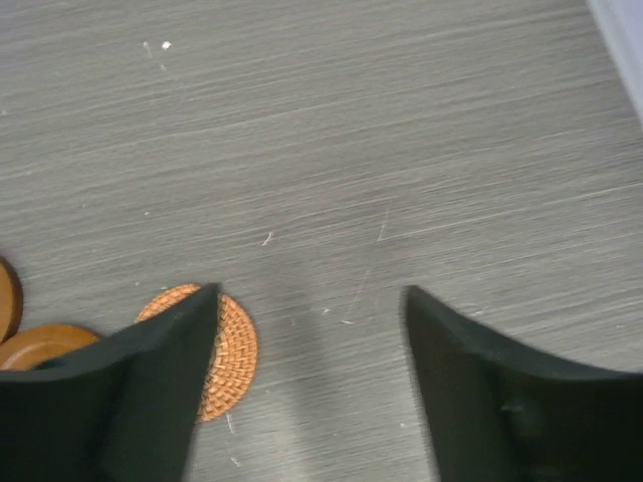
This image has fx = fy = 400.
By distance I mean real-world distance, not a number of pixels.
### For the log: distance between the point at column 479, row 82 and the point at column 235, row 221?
24 cm

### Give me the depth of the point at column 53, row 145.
34 cm

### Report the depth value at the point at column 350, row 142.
33 cm

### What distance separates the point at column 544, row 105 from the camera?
34 cm

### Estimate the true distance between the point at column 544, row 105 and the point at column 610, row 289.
16 cm

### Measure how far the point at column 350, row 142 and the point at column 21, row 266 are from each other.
28 cm

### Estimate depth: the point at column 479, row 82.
34 cm

